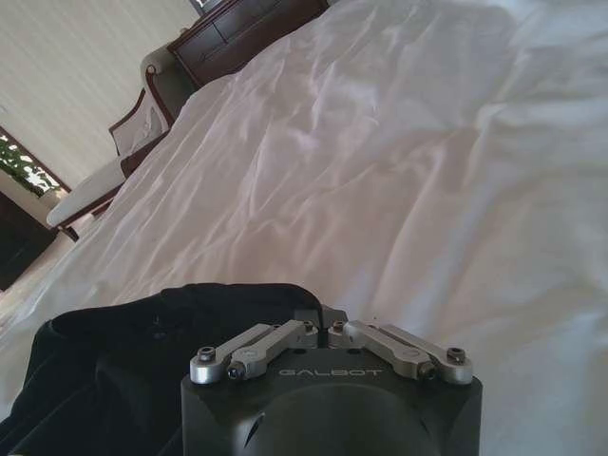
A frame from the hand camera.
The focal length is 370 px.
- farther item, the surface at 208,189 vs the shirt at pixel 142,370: The surface at 208,189.
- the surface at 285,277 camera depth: 30 centimeters.
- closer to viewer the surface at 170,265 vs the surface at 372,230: The surface at 372,230.
